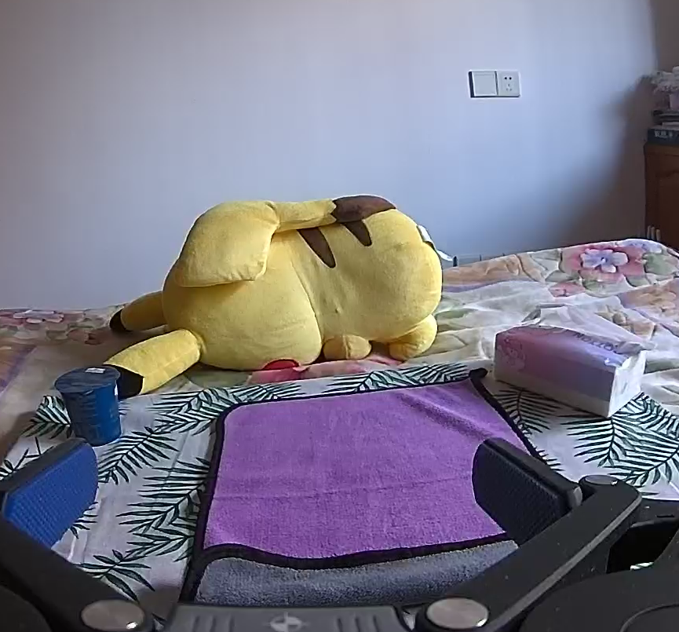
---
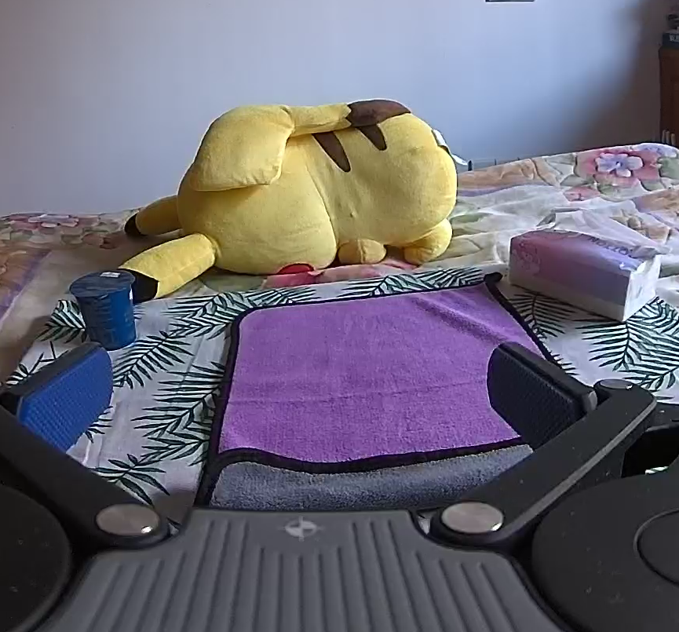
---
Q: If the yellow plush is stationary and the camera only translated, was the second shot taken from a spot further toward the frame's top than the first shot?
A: No
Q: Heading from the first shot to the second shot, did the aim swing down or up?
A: Down
